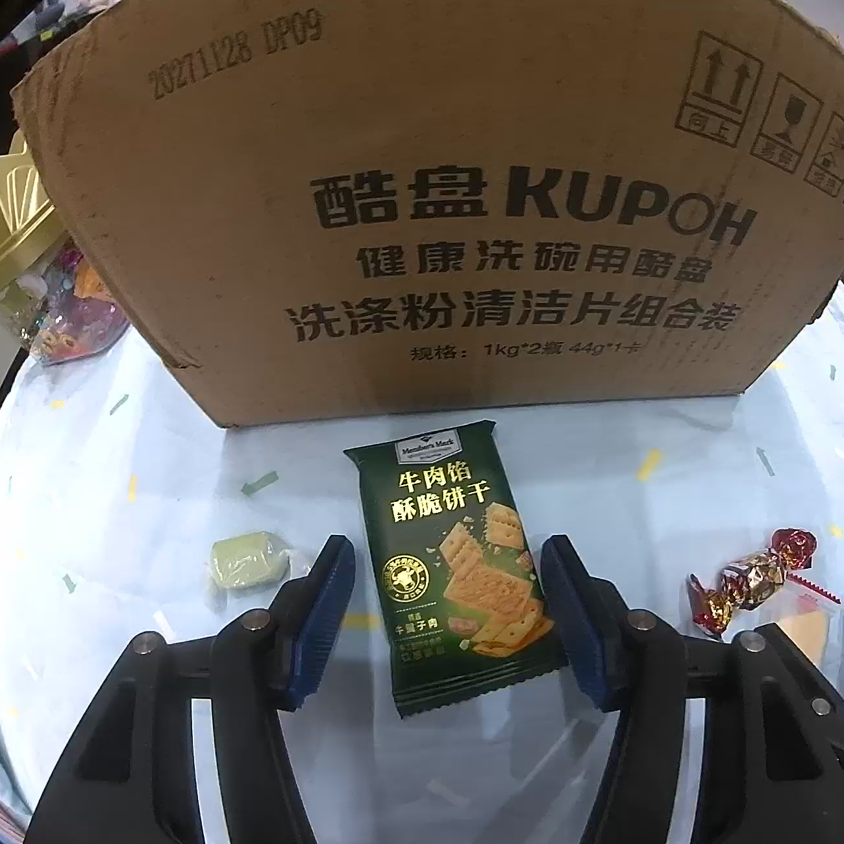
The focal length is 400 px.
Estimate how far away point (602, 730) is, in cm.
9.4
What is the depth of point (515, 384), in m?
0.13
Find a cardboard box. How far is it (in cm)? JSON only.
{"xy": [337, 206], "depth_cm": 6.8}
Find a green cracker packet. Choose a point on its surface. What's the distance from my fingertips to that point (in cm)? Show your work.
Where the fingertips would meet: at (445, 545), depth ≈ 13.1 cm
Green cracker packet: at (467, 622), depth ≈ 10.5 cm
Forward = object depth - fingertip depth = 10.5 - 13.1 = -2.6 cm
Right of the fingertips ≈ 0.6 cm
Down from the fingertips ≈ 1.7 cm
Total distance = √(forward² + right² + down²) = √((-2.6)² + 0.6² + 1.7²) = 3.2 cm
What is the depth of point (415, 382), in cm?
12.6
